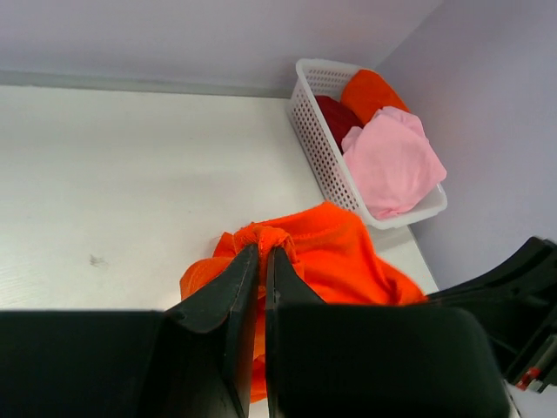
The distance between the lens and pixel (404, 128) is 24.0 inches.
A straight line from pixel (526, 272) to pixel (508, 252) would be 19.1 inches long.
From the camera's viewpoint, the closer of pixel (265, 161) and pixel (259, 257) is pixel (259, 257).
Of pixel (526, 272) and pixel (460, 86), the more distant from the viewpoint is pixel (460, 86).
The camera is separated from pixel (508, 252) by 25.8 inches.
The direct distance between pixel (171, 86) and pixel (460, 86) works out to 22.1 inches.
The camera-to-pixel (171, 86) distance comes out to 23.2 inches.
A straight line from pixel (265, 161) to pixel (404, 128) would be 10.1 inches long.
